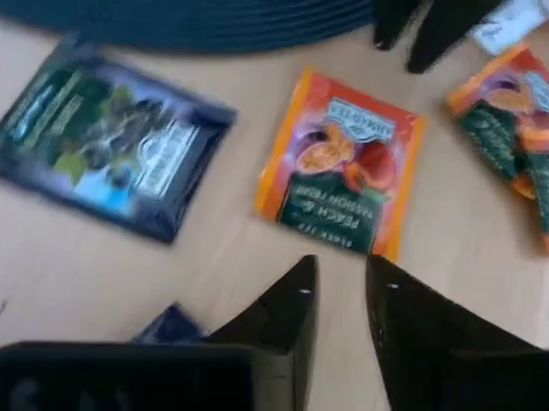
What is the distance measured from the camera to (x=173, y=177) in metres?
0.150

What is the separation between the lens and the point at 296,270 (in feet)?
0.304

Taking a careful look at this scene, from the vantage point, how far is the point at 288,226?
0.500ft

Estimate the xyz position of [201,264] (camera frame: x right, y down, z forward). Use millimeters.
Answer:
(-28, 23, 147)

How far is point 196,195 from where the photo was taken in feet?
0.502

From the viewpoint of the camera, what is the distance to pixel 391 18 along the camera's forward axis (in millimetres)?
154

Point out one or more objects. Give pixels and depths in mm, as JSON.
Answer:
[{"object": "dark blue-black sachet", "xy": [104, 135], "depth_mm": 150}]

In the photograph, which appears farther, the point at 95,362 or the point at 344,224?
the point at 344,224

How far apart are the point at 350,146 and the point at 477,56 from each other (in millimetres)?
100

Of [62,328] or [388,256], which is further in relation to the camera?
[388,256]

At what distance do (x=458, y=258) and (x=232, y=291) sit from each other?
0.102 meters

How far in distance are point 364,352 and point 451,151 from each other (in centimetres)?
10.5

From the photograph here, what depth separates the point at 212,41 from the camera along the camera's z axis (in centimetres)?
17.1

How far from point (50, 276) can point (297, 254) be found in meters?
0.091

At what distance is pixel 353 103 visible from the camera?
0.171 m

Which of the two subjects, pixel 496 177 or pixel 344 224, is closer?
pixel 344 224

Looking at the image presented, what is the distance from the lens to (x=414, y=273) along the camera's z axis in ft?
0.521

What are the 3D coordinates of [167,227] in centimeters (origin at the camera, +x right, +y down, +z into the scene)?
(-4.1, 0.9, 14.6)
